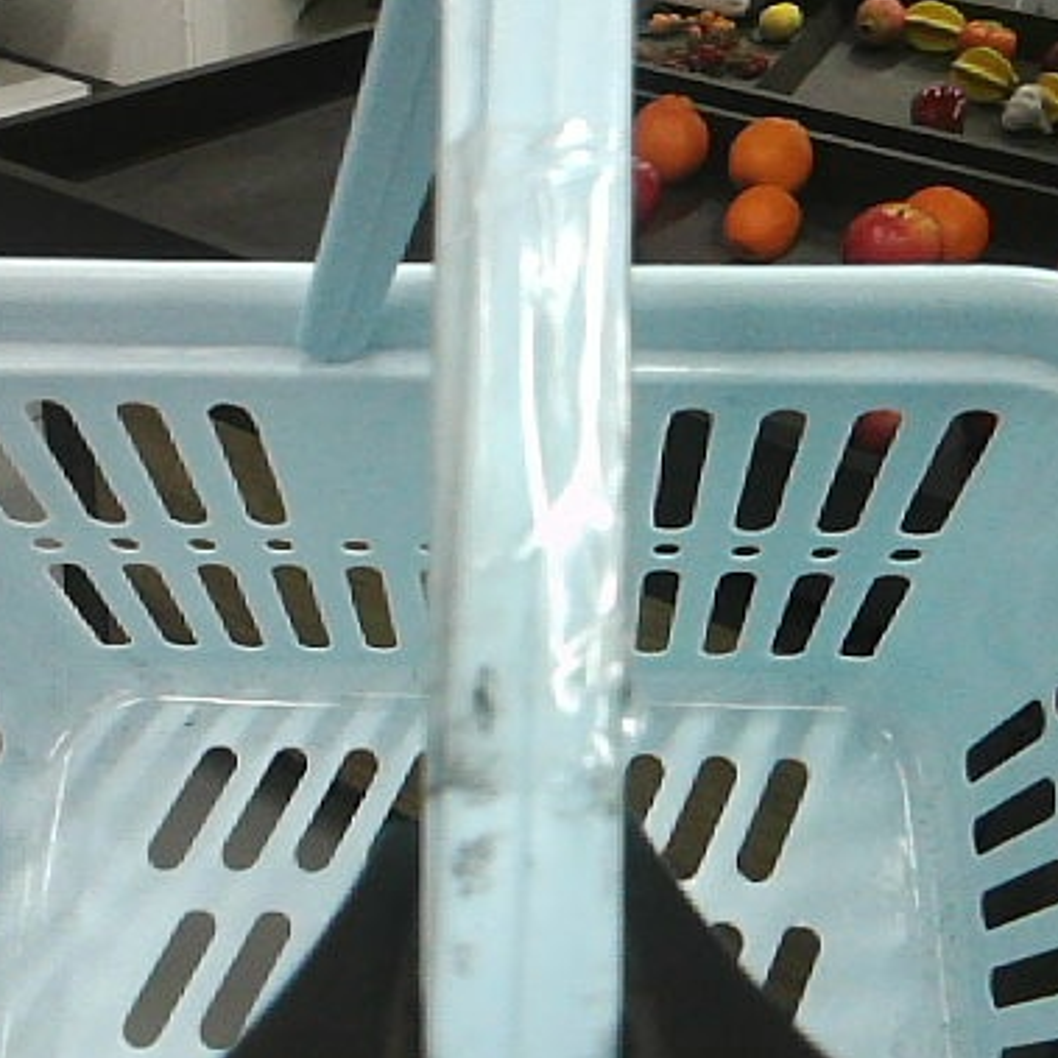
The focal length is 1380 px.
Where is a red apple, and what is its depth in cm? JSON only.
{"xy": [894, 233], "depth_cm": 132.1}
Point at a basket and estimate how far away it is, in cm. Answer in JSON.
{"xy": [905, 302], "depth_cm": 22.4}
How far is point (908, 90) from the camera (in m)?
2.007
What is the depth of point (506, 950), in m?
0.088
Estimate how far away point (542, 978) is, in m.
0.087
